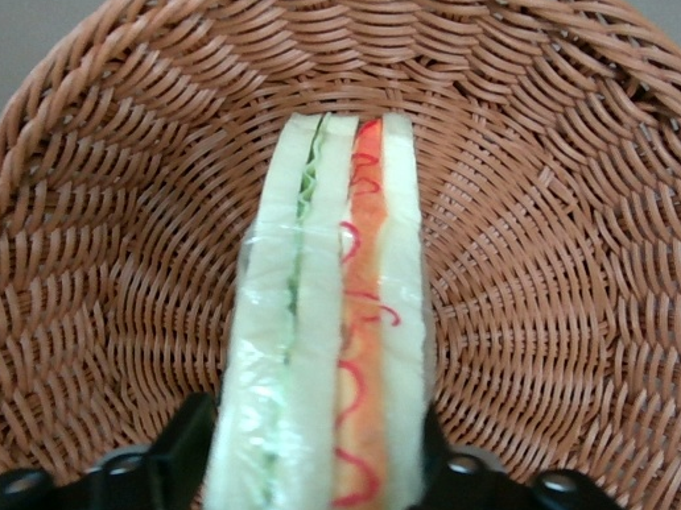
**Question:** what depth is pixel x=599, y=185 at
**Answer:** 198 millimetres

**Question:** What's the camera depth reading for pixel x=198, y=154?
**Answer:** 208 millimetres

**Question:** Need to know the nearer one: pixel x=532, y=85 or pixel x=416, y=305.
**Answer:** Pixel x=416, y=305

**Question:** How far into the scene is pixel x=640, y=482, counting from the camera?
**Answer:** 203 millimetres

